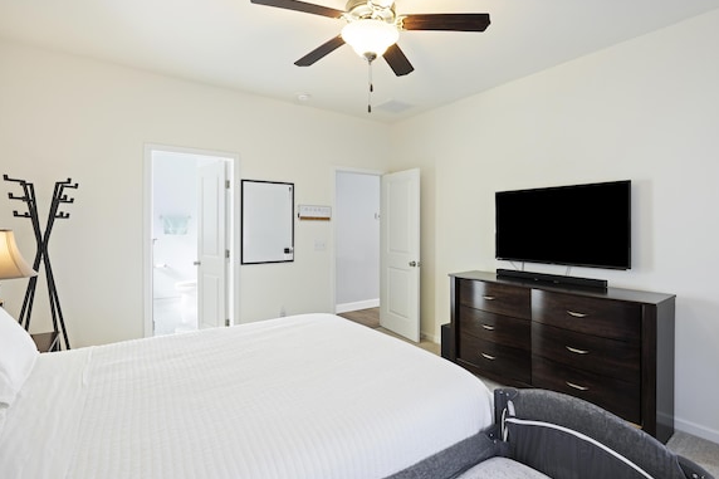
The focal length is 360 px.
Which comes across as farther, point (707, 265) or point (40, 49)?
point (40, 49)

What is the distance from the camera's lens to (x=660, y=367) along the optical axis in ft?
7.16

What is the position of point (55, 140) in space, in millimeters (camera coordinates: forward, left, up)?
(3080, 2485, 817)

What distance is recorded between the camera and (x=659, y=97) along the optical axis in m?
2.49

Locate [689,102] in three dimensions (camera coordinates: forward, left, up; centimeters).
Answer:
(235, -224, 93)

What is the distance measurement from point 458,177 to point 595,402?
97.0 inches

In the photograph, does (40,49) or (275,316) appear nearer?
(40,49)

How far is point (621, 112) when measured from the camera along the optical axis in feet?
8.80

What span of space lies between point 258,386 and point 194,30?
252 centimetres

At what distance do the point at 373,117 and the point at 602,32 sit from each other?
2.66 m

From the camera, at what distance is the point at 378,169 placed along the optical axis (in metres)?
4.89

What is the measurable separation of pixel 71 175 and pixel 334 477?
3.35m

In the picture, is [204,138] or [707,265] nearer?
[707,265]

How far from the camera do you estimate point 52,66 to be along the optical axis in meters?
3.05

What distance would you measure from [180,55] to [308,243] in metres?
2.22

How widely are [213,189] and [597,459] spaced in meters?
4.02

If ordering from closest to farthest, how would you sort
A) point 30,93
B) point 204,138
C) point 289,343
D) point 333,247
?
point 289,343
point 30,93
point 204,138
point 333,247

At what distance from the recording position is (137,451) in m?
1.08

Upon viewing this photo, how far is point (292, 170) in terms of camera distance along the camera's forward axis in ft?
13.9

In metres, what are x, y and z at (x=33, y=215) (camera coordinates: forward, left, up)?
(2.75, 2.37, 0.18)

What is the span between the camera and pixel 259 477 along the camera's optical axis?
1.01 m

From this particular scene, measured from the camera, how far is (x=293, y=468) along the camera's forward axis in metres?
1.06

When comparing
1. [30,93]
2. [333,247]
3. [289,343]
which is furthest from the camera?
[333,247]
